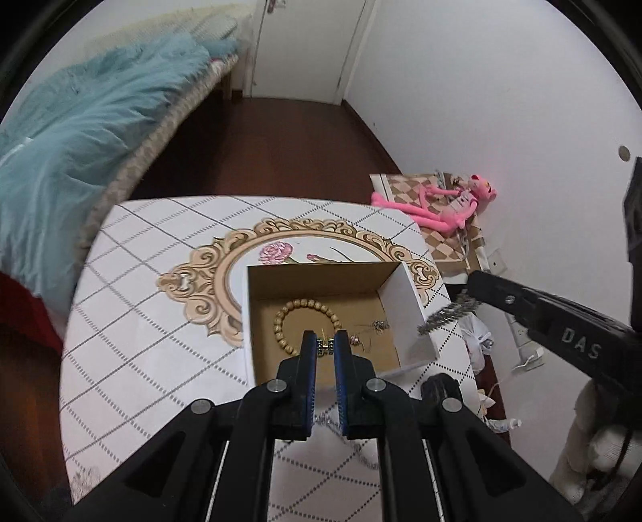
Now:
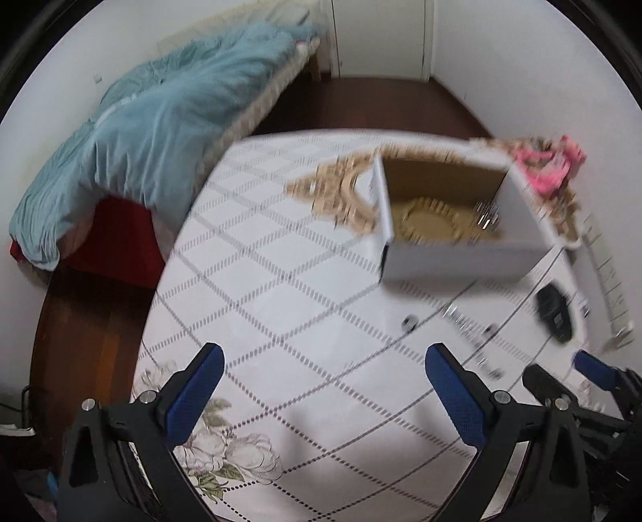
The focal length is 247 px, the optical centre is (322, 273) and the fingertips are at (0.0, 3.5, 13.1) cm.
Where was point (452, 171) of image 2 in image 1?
[335, 272]
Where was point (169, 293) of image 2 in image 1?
[71, 398]
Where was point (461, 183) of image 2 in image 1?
[344, 280]
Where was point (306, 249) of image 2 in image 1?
[182, 362]
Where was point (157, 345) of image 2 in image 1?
[77, 451]
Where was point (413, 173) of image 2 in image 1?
[288, 278]
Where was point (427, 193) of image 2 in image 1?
[305, 291]
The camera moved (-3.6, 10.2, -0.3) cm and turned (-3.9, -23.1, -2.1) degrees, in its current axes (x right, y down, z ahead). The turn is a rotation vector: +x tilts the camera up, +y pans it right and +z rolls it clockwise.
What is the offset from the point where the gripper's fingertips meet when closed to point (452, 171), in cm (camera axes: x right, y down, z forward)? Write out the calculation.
Match in image 1: (335, 272)
Lens distortion: too large to triangulate
Estimated depth ≈ 24.4 cm
Right of the camera ≈ 15.3 cm
Down from the camera ≈ -12.0 cm
From the fingertips = (right, down, depth) − fingertips = (15.3, -12.0, 24.4) − (0.0, 3.5, 13.1) = (15.3, -15.5, 11.3) cm
Is that point where the fingertips would close? no
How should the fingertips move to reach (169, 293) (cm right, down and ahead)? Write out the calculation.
Match in image 1: (71, 398)
Lens distortion: too large to triangulate
Estimated depth ≈ 26.3 cm
Right of the camera ≈ -19.0 cm
Down from the camera ≈ 2.6 cm
From the fingertips = (right, down, depth) − fingertips = (-19.0, 2.6, 26.3) − (0.0, 3.5, 13.1) = (-19.0, -0.9, 13.2) cm
Is that point where the fingertips would close? no
